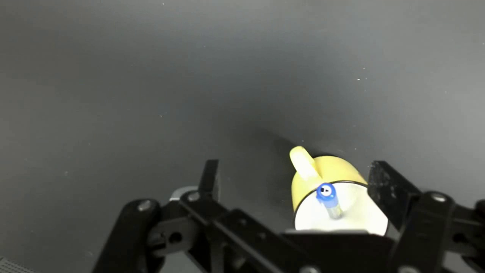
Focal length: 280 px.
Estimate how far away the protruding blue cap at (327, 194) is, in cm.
25.1
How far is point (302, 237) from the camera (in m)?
0.095
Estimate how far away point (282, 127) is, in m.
0.346
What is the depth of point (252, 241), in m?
0.083
